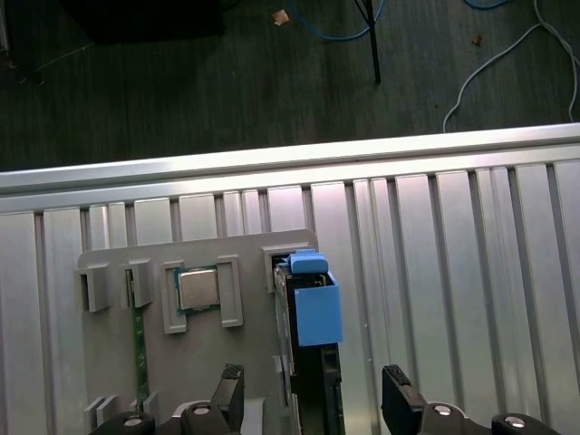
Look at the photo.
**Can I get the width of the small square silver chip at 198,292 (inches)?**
That'd be about 1.2 inches.

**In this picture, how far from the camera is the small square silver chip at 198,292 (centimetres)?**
About 29.8 centimetres from the camera.

